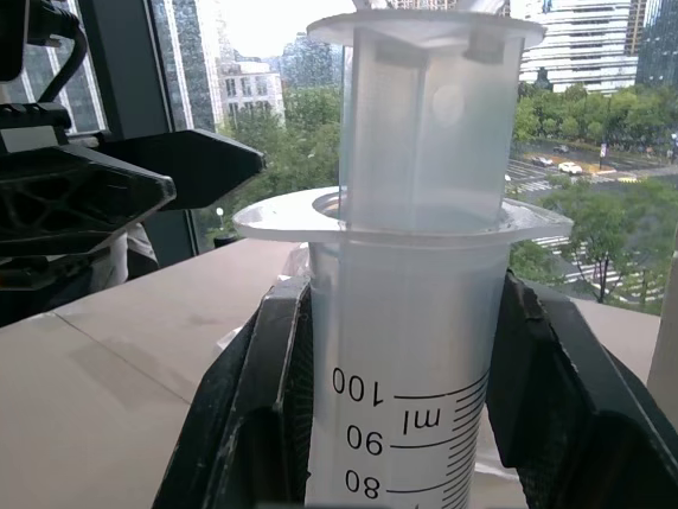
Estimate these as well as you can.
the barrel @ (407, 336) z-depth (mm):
78
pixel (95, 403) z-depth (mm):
407
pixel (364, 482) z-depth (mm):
88
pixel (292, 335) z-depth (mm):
74
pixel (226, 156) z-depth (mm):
175
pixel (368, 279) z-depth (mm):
77
